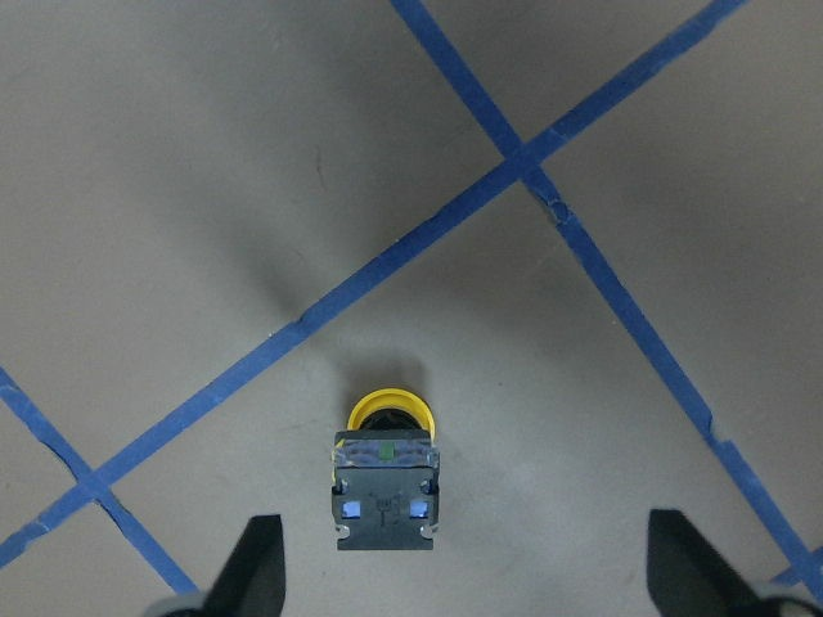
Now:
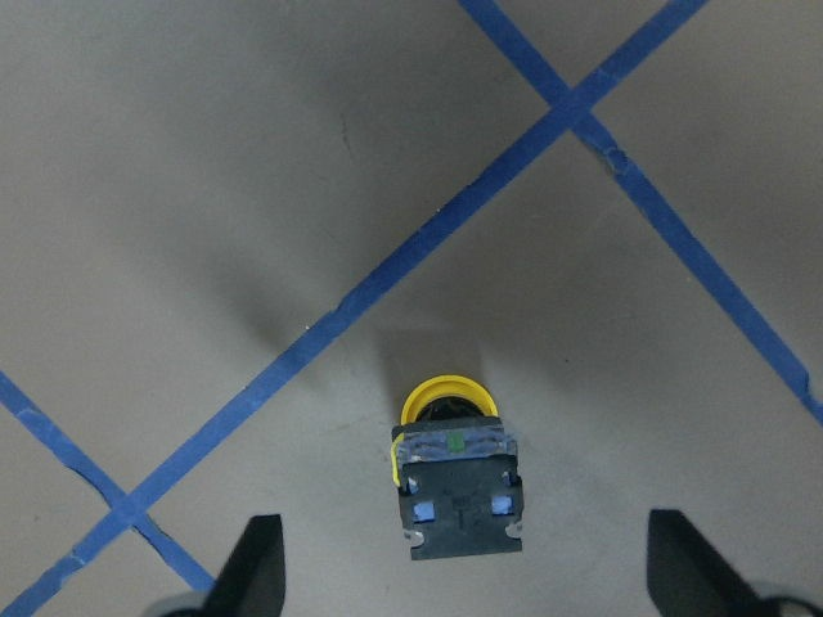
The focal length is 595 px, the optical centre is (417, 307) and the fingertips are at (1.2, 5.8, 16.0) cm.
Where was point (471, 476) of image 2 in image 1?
[394, 482]
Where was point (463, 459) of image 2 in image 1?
[389, 467]
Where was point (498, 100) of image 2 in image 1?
[458, 148]
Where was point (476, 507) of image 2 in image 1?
[396, 509]
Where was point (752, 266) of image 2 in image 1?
[670, 316]
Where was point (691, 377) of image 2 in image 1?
[609, 408]
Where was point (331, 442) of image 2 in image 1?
[283, 439]
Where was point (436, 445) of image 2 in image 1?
[369, 452]
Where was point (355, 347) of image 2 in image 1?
[312, 357]
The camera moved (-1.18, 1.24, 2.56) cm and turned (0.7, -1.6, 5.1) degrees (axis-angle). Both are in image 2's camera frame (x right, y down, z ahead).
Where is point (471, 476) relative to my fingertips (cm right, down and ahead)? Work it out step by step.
Match in image 1: (394, 482)
Lens distortion: small
Without the rotation = (394, 482) rotated by (-0.7, 1.6, -5.1) degrees = (427, 490)
Parallax in x = 427 - 471 = -44 px
Pixels from centre = 427 - 417 = 10 px
Depth = (focal length × move right - pixels from centre × move ahead) / parallax = (595 × (-1.18) - 10 × 2.56) / (-44) = (-702.1 - 25.6) / (-44) = -727.7 / (-44) = 16.5 cm
Right of the camera = (x - centre x) × depth / focal length = (471 - 417) × 16.5 / 595 = 1.5 cm
Down from the camera = (y - centre y) × depth / focal length = (476 - 307) × 16.5 / 595 = 4.7 cm
From the fingertips = (right, down, depth) - fingertips = (1.5, 4.7, 16.5) - (1.2, 5.8, 16.0) = (0.3, -1.1, 0.5) cm
Would closing now pinch that exact spot? maybe
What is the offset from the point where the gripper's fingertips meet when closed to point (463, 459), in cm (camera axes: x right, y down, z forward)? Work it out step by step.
Match in image 1: (389, 467)
Lens distortion: small
Without the rotation = (389, 467) rotated by (-0.7, 1.6, -5.1) degrees = (420, 476)
Parallax in x = 420 - 463 = -43 px
Pixels from centre = 420 - 417 = 3 px
Depth = (focal length × move right - pixels from centre × move ahead) / parallax = (595 × (-1.18) - 3 × 2.56) / (-43) = (-702.1 - 7.68) / (-43) = -709.78 / (-43) = 16.5 cm
Right of the camera = (x - centre x) × depth / focal length = (463 - 417) × 16.5 / 595 = 1.3 cm
Down from the camera = (y - centre y) × depth / focal length = (459 - 307) × 16.5 / 595 = 4.2 cm
From the fingertips = (right, down, depth) - fingertips = (1.3, 4.2, 16.5) - (1.2, 5.8, 16.0) = (0.1, -1.6, 0.5) cm
Would closing now pinch that exact spot? maybe
